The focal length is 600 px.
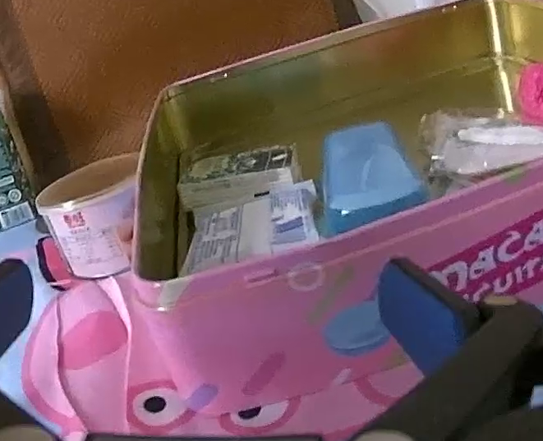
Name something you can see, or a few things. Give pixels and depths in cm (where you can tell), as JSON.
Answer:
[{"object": "blue case", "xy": [363, 178], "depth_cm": 30.3}, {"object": "clear bag", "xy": [482, 141]}, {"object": "pink tin", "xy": [425, 244], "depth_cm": 21.9}]

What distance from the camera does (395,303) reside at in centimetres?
12.7

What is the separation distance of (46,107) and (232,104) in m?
0.208

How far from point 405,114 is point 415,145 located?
0.210 ft

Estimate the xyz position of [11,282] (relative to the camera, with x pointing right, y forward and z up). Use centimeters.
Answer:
(-5.2, 11.6, -1.4)

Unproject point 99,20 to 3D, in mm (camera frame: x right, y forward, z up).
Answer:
(-167, 560, 195)

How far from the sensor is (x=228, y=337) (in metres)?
0.228

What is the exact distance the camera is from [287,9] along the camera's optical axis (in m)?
0.613

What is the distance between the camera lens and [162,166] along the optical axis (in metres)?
0.387

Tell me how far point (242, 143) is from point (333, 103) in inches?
3.32

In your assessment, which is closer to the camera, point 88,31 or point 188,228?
point 188,228

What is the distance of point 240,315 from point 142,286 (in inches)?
1.48

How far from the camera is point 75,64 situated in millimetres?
569

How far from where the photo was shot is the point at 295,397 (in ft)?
0.810

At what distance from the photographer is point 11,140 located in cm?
53.3

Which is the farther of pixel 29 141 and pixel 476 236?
pixel 29 141

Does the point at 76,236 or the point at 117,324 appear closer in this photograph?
the point at 117,324

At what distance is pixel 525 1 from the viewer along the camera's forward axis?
1.423ft
